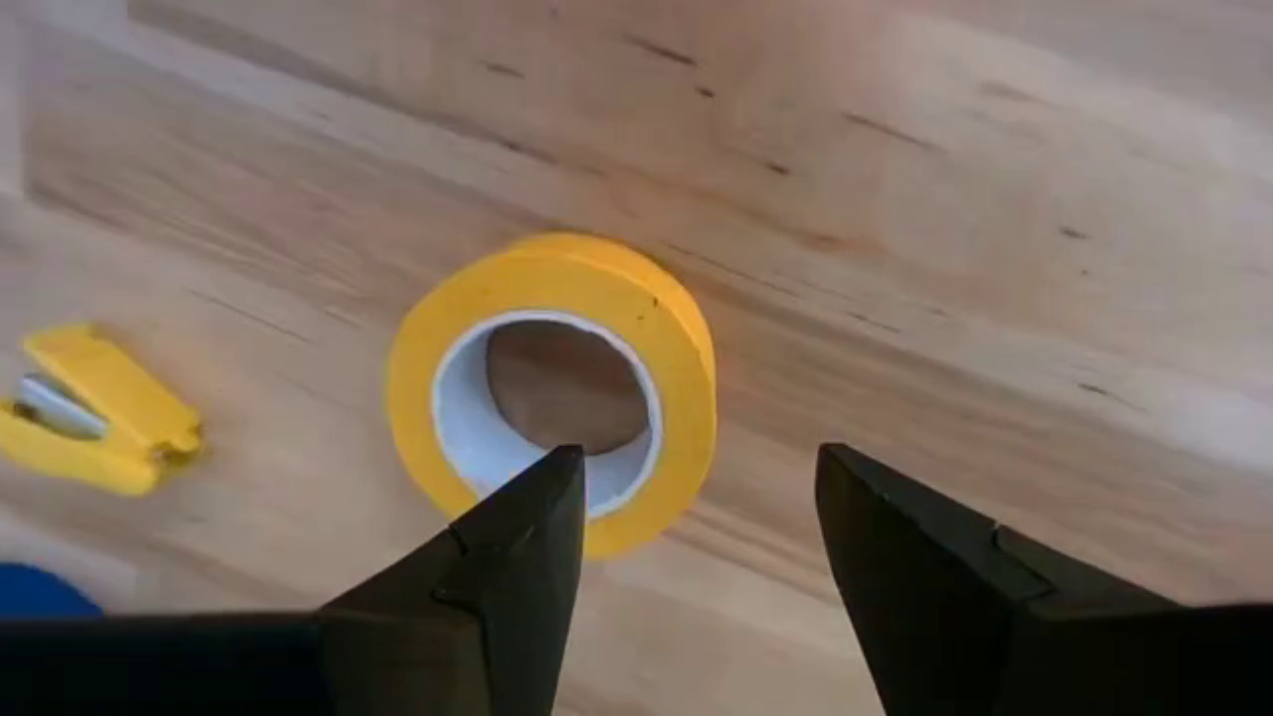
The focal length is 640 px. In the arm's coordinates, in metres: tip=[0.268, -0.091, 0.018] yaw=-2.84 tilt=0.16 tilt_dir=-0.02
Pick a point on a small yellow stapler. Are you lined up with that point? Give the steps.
Small yellow stapler: pixel (90, 426)
Spot straight below the gripper: (709, 448)
Gap right in the picture ≈ -0.137 m
Gap up in the picture ≈ -0.007 m, ignoring height (the point only appears above the landing spot because of the viewpoint)
Picture right, in the arm's axes = (cos(yaw), sin(yaw)) = (cos(-2.84), sin(-2.84)) = (-0.955, -0.297)
Picture up, in the arm's axes = (-sin(yaw), cos(yaw)) = (0.297, -0.955)
Move = gap right × picture right + gap up × picture up = -0.137 × (-0.955, -0.297) + (-0.007) × (0.297, -0.955) = (0.129, 0.047) m
Target = tip + move = (0.268, -0.091) + (0.129, 0.047) = (0.397, -0.044) m
Length of the move = √(0.129² + 0.047²) = 0.137 m
Lined up (within 0.02 m)? 0.137 ≥ 0.02, so no
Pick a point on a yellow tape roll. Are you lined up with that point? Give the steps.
Yellow tape roll: pixel (559, 388)
Spot straight below the gripper: (709, 448)
Gap right in the picture ≈ -0.034 m
Gap up in the picture ≈ 0.001 m
Picture right, in the arm's axes = (cos(yaw), sin(yaw)) = (cos(-2.84), sin(-2.84)) = (-0.955, -0.297)
Picture up, in the arm's axes = (-sin(yaw), cos(yaw)) = (0.297, -0.955)
Move = gap right × picture right + gap up × picture up = -0.034 × (-0.955, -0.297) + 0.001 × (0.297, -0.955) = (0.033, 0.009) m
Target = tip + move = (0.268, -0.091) + (0.033, 0.009) = (0.301, -0.082) m
Length of the move = √(0.033² + 0.009²) = 0.034 m
Lined up (within 0.02 m)? 0.034 ≥ 0.02, so no
